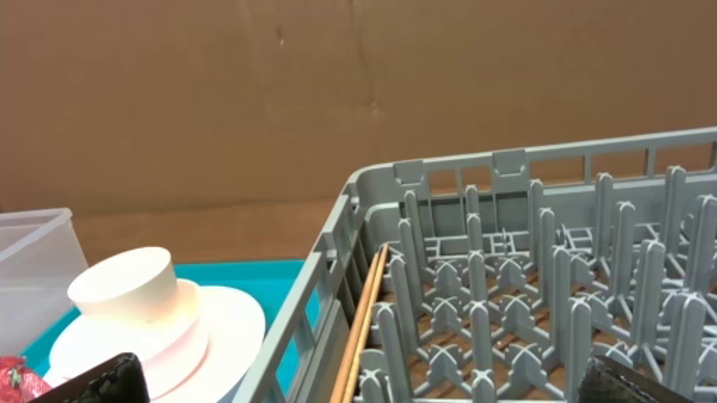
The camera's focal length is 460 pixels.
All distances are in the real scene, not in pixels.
spatial distance the spot at pixel 414,354 to the spot at pixel 117,141	24.7 inches
the spot at pixel 208,106 z distance from camera	26.2 inches
the spot at pixel 467,367 camera depth	12.5 inches
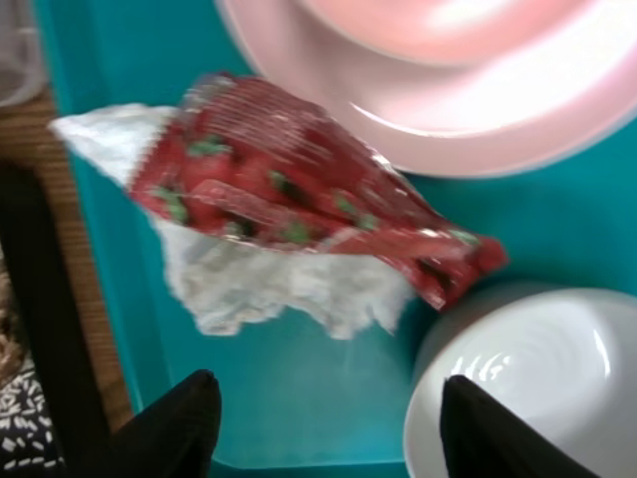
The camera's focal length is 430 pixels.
spatial distance the spot at pixel 327,86 to the spot at pixel 485,405	5.2 inches
the spot at pixel 372,311 z distance from camera	7.5 inches
the spot at pixel 427,190 camera depth	7.5 inches
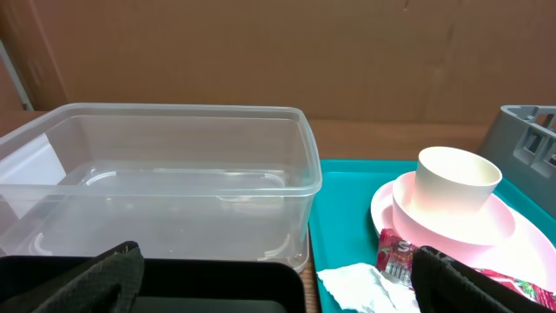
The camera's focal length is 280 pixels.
spatial distance the spot at pixel 73,207 to the spot at pixel 336,154	15.0 inches
the spot at pixel 73,207 z distance from camera	10.2 inches
the spot at pixel 336,154 camera depth	19.6 inches
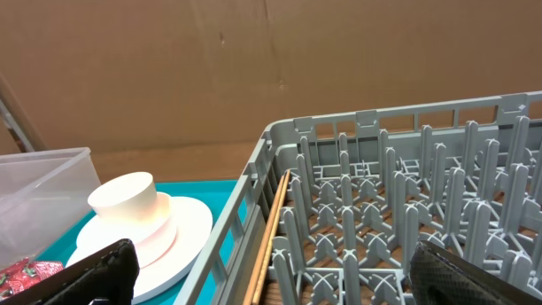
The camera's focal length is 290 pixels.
spatial distance the spot at pixel 437,240 to the spot at pixel 434,284	9.2 inches
the spot at pixel 437,240 z distance from camera	11.0 inches
the spot at pixel 242,225 camera depth	11.6 inches
